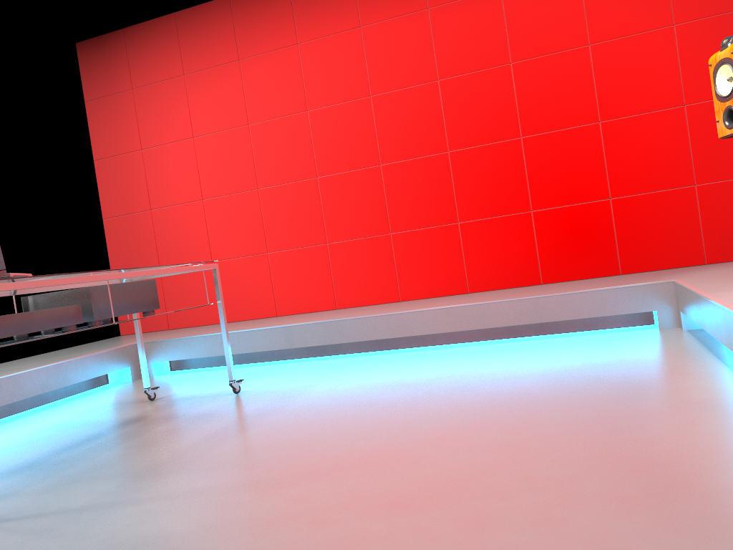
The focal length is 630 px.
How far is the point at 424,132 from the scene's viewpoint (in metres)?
4.47

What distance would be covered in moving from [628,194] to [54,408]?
3731 mm

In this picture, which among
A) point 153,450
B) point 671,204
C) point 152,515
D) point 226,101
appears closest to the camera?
point 152,515

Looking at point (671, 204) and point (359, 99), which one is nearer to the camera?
point (671, 204)

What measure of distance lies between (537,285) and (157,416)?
2576 millimetres

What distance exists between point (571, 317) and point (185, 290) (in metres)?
3.11

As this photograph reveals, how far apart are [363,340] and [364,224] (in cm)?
110

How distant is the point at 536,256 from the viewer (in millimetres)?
4285

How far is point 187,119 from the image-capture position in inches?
199

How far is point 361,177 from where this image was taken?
464 cm

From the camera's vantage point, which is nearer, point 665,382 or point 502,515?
point 502,515

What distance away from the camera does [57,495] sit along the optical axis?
1.96 meters

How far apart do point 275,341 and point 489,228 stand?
165cm

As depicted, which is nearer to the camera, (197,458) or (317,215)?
(197,458)

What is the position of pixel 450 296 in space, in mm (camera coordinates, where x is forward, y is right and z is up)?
(4400, 583, -151)

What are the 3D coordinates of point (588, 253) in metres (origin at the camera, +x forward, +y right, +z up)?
(4.18, 1.46, 0.14)

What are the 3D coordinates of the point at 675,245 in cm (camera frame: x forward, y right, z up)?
(401, 195, 19)

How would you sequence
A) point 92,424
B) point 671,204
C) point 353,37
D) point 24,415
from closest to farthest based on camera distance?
point 92,424, point 24,415, point 671,204, point 353,37

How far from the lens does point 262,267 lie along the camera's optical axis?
195 inches

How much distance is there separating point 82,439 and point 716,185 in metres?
3.79

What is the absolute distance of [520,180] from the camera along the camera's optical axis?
4283mm

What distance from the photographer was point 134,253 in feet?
17.4

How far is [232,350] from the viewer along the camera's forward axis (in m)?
4.15
